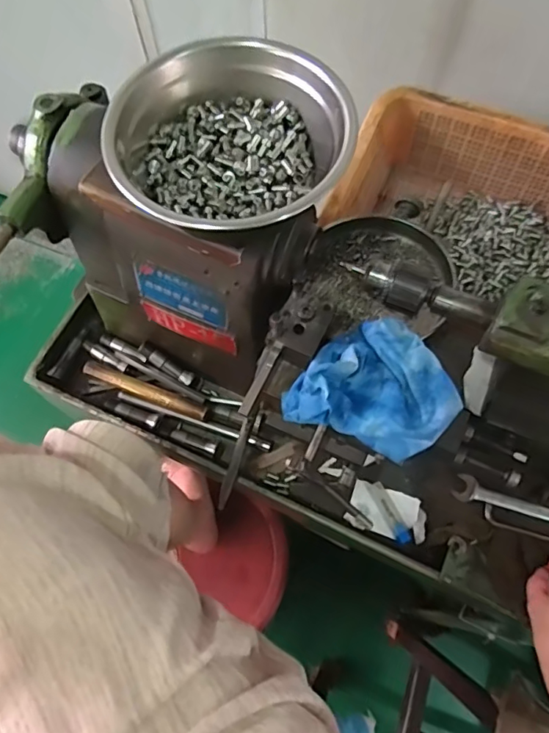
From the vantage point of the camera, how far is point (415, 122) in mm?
660

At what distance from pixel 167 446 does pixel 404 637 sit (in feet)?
2.656

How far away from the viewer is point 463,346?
516 millimetres

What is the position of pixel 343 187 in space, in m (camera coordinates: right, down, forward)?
(0.081, -0.209, 0.607)

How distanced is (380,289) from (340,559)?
37.19 inches

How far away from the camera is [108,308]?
25.68 inches

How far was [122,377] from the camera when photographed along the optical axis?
25.20 inches

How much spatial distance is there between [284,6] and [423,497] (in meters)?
0.669

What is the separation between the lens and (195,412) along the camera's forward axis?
60.4cm

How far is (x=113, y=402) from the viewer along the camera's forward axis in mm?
642

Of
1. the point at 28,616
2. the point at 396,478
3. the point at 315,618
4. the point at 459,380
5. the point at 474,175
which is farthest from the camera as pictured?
the point at 315,618

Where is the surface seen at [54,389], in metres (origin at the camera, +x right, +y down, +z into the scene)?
(-0.266, 0.028, 0.629)

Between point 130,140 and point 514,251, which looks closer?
point 130,140

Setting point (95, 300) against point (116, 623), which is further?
point (95, 300)

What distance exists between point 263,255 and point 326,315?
0.234 feet

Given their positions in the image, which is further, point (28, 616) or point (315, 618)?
point (315, 618)

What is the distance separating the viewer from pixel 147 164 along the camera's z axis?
39.4 centimetres

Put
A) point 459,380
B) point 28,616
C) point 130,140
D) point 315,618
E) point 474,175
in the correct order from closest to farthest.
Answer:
point 28,616, point 130,140, point 459,380, point 474,175, point 315,618

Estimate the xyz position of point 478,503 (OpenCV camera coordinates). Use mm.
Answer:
(210, 141, 535)

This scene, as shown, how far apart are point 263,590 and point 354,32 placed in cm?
83.9

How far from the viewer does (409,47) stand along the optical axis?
697mm

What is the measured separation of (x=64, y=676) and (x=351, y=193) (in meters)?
0.554

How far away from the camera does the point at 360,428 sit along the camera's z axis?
38.8 centimetres
